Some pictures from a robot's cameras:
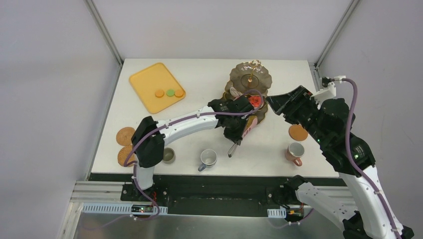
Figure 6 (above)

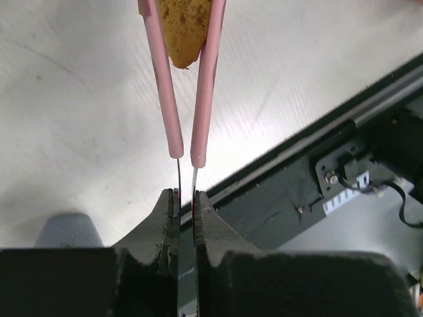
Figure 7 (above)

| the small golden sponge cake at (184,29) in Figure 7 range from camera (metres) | 0.10 |
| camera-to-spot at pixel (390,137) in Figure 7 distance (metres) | 0.32 |
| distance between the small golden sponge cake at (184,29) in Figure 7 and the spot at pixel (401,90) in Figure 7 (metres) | 0.31 |
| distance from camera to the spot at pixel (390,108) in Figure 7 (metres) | 0.33 |
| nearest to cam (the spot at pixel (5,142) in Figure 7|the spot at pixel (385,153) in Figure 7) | spot at pixel (5,142) in Figure 7 |
